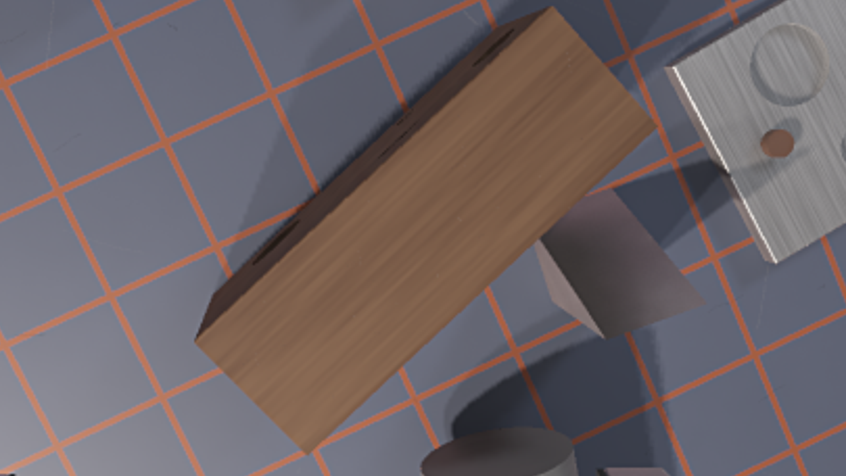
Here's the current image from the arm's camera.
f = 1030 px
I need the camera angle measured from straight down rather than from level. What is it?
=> 10°.
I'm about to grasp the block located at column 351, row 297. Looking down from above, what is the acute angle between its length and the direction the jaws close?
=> 42°.
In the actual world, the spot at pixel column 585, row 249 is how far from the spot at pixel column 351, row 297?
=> 12 cm.
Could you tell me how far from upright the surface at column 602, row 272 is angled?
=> 27°.
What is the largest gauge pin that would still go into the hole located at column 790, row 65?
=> 4 cm.
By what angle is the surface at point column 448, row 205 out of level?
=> 0°.
